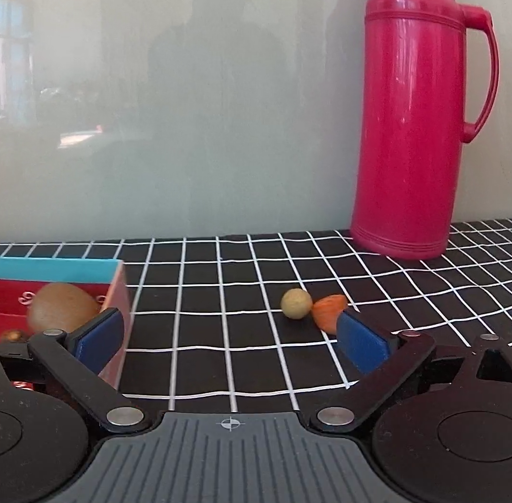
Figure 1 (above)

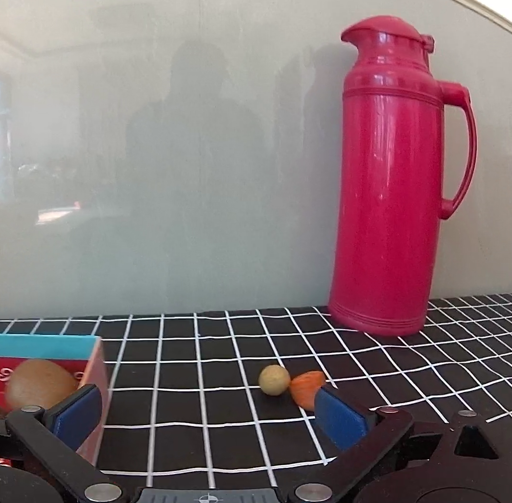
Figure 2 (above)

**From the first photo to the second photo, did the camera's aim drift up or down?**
up

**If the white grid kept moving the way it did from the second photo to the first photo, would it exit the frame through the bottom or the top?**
the top

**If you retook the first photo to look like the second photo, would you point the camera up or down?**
up

